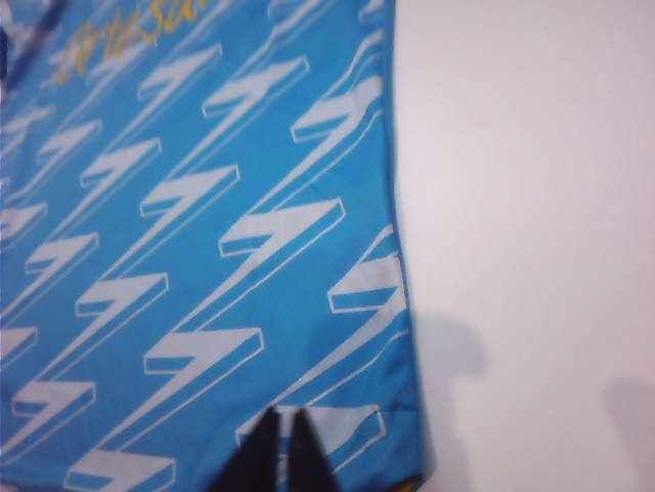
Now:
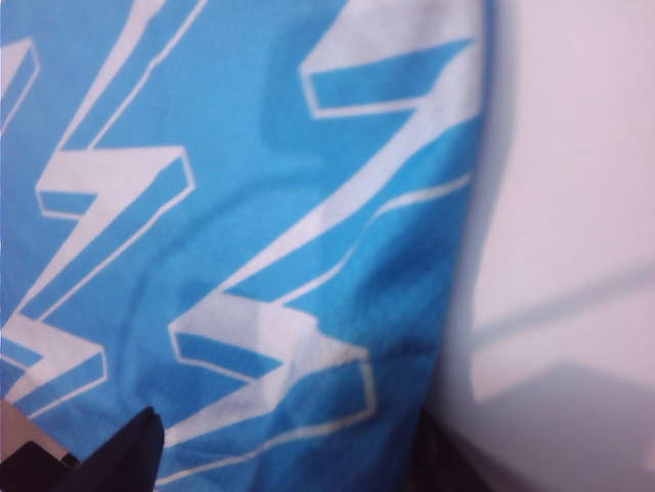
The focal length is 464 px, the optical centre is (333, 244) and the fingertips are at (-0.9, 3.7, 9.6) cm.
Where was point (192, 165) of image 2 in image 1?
[264, 337]
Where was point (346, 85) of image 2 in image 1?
[347, 300]
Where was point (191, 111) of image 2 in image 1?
[268, 310]
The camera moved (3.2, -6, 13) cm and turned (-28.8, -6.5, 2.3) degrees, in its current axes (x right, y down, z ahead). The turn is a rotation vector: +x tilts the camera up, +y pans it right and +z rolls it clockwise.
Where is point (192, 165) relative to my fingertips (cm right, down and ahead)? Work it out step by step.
Same point in image 1: (264, 337)
Lens distortion: small
Without the rotation = (264, 337) rotated by (28.8, 6.5, -2.3) degrees = (316, 100)
Shift in x = 316 - 192 = 124 px
Pixels from centre = 316 - 333 = -17 px
Depth = (focal length × move right - pixels from centre × move ahead) / shift = (464 × 3.2 - (-17) × 13) / 124 = (1484.8 - (-221)) / 124 = 1705.8 / 124 = 13.8 cm
Right of the camera = (x - centre x) × depth / focal length = (192 - 333) × 13.8 / 464 = -4.2 cm
Down from the camera = (y - centre y) × depth / focal length = (165 - 244) × 13.8 / 464 = -2.3 cm
From the fingertips = (right, down, depth) - fingertips = (-4.2, -2.3, 13.8) - (-0.9, 3.7, 9.6) = (-3.3, -6.0, 4.2) cm
Between the fingers? no
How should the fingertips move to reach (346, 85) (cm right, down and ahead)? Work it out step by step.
Same point in image 1: (347, 300)
Lens distortion: small
Without the rotation = (347, 300) rotated by (28.8, 6.5, -2.3) degrees = (402, 55)
Shift in x = 402 - 346 = 56 px
Pixels from centre = 402 - 333 = 69 px
Depth = (focal length × move right - pixels from centre × move ahead) / shift = (464 × 3.2 - 69 × 13) / 56 = (1484.8 - 897) / 56 = 587.8 / 56 = 10.5 cm
Right of the camera = (x - centre x) × depth / focal length = (346 - 333) × 10.5 / 464 = 0.3 cm
Down from the camera = (y - centre y) × depth / focal length = (85 - 244) × 10.5 / 464 = -3.6 cm
From the fingertips = (right, down, depth) - fingertips = (0.3, -3.6, 10.5) - (-0.9, 3.7, 9.6) = (1.2, -7.3, 0.9) cm
Between the fingers? no
